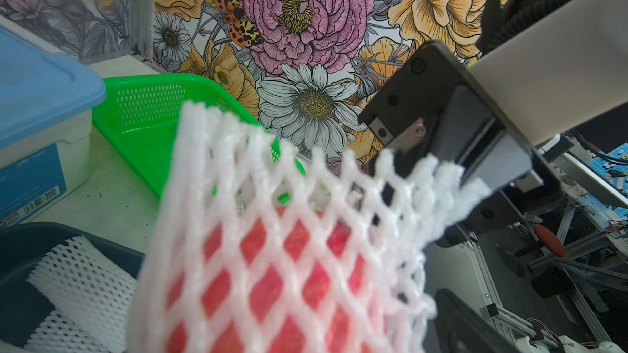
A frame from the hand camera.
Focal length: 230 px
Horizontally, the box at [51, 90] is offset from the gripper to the left.
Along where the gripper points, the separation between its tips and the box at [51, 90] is 211 millimeters.
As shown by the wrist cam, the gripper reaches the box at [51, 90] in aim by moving up.
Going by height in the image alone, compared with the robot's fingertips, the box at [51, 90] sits higher.
